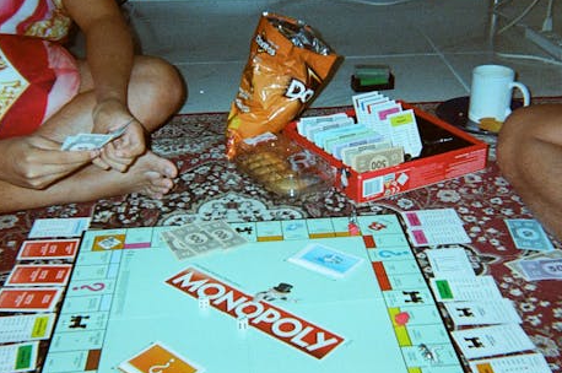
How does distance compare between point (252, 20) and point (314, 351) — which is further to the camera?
point (252, 20)

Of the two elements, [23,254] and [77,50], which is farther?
[77,50]

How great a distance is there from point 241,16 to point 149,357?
6.33 ft

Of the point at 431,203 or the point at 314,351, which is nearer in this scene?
the point at 314,351

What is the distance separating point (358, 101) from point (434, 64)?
72 cm

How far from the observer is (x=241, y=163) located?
155 cm

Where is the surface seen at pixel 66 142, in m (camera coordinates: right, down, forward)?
(-0.38, -0.08, 1.20)

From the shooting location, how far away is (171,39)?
2454 millimetres

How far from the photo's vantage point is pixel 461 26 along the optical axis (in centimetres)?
251

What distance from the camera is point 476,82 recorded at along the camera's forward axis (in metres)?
1.66

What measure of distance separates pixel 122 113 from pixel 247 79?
1.25ft

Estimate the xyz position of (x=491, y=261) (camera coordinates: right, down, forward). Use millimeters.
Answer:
(379, 136, 1204)

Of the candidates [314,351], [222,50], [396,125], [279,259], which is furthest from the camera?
[222,50]

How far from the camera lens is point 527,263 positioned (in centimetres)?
120

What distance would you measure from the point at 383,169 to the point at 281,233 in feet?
0.87

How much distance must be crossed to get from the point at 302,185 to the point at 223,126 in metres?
0.44

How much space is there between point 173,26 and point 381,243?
1646 millimetres

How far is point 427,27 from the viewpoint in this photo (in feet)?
8.23

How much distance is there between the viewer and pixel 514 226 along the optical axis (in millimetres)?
1305

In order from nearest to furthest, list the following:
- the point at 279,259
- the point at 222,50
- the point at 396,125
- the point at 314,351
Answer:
the point at 314,351
the point at 279,259
the point at 396,125
the point at 222,50

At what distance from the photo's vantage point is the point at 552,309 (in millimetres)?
1087

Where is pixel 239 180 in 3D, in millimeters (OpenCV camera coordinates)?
(-92, -12, 1512)

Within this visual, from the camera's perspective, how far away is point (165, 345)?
3.31 feet
